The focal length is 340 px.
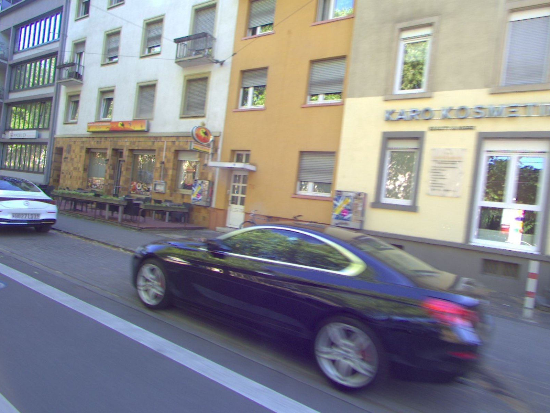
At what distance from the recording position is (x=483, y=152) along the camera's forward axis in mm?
8225

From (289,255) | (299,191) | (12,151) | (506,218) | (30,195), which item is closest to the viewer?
(289,255)

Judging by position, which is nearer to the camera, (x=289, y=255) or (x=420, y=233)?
(x=289, y=255)

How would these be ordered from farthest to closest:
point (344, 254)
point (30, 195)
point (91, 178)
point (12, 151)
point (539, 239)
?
point (12, 151)
point (91, 178)
point (30, 195)
point (539, 239)
point (344, 254)

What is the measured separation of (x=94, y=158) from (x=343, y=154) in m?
16.2

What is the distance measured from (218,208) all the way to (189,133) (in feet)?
12.1

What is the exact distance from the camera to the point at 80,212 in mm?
14645

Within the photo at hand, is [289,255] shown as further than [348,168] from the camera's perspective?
No

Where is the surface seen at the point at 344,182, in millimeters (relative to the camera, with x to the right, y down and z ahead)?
(2104, -696, 10166)

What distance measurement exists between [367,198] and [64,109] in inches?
819

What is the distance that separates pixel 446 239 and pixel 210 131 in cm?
1026

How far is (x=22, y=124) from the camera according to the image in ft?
87.2

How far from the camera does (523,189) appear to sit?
1101cm

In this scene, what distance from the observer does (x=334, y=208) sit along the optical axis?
9.94 m

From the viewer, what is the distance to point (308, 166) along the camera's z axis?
39.3 feet

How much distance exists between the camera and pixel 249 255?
3.81 metres

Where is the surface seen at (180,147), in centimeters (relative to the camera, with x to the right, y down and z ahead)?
(-422, -253, 1568)

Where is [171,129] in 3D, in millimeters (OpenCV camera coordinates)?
(-4792, -3412, 16221)

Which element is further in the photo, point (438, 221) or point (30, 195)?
point (30, 195)

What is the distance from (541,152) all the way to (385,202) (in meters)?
3.82

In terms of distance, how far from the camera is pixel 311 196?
11828mm

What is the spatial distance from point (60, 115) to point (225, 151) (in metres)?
14.5

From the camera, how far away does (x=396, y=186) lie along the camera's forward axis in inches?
373
